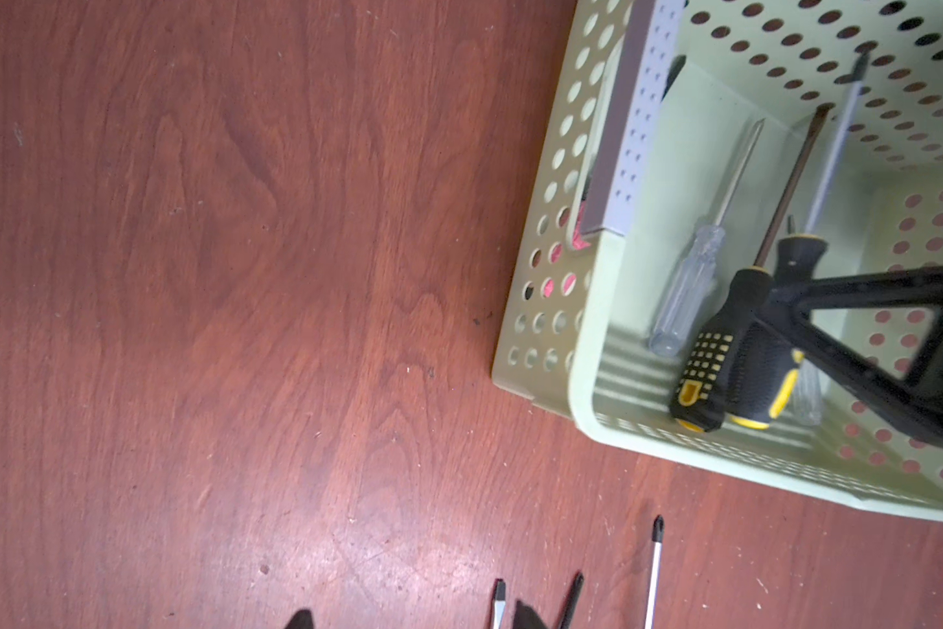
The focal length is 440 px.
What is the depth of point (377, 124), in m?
0.199
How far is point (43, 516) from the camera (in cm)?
17.4
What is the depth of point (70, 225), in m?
0.167
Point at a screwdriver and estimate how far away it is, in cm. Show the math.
Pixel: (696, 271)
Edge pixels: (658, 355), (763, 126)
Apparent span = √((763 − 658)² + (355 − 126)²) = 252 px
Physical span ≈ 15.0 cm
Depth = focal length × physical span ÷ apparent span = 440 × 15.0 ÷ 252 = 26.2 cm
